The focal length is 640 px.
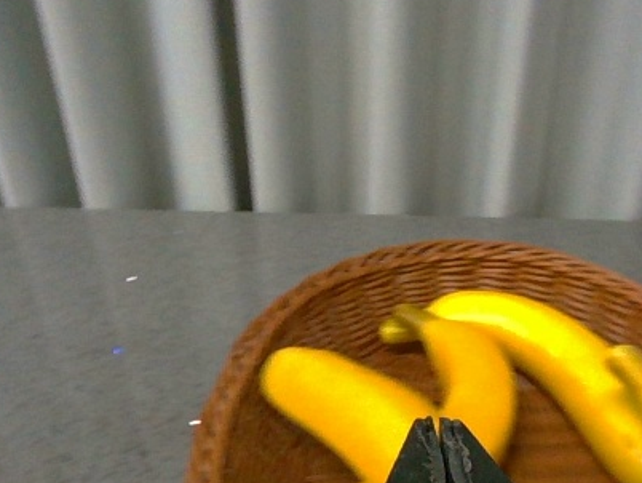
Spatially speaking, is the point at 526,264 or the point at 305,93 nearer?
the point at 526,264

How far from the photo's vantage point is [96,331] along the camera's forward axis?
1.485 feet

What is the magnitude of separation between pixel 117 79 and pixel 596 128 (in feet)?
1.50

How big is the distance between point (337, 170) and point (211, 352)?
0.29 meters

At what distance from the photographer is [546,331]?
1.164 ft

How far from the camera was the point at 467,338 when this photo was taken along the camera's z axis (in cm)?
35.2

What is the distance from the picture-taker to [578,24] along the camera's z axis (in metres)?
0.56

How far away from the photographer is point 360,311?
1.312 feet

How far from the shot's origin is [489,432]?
0.28 metres

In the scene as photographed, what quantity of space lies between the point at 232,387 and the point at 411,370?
0.427ft

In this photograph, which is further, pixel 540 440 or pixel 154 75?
pixel 154 75

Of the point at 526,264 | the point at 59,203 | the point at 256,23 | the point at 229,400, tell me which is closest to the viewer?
the point at 229,400

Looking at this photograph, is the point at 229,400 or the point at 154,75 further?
the point at 154,75

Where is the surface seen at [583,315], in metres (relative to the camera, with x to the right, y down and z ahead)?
(0.163, 0.046, 0.381)

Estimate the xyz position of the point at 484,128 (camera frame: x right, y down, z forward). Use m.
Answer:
(0.158, -0.108, 0.612)

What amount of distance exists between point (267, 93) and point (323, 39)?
71 mm

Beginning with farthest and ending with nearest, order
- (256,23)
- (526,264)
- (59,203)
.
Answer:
(59,203)
(256,23)
(526,264)

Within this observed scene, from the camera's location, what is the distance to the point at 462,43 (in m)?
0.58

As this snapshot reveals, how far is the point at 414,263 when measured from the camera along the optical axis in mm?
408

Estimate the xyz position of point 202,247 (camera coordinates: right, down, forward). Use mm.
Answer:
(-104, 6, 569)

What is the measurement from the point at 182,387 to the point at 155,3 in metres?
0.35

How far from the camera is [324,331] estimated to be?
1.252ft

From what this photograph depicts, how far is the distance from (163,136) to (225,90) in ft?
0.30
